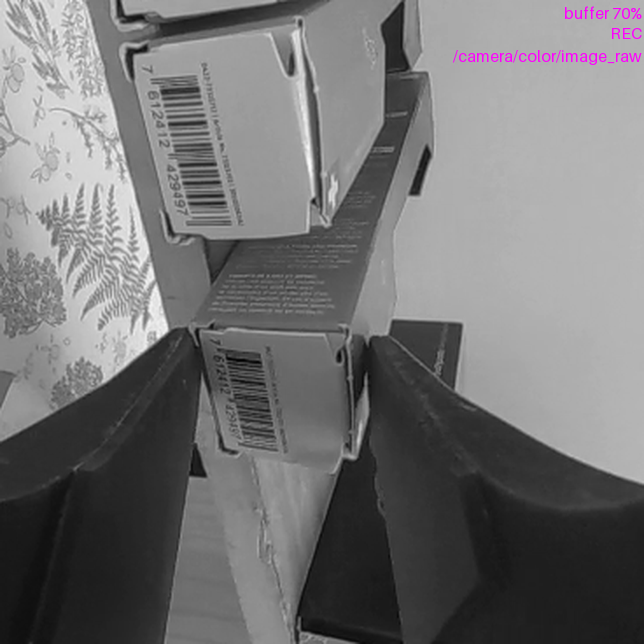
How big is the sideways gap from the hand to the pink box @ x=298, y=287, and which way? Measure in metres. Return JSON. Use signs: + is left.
{"left_m": -0.004}
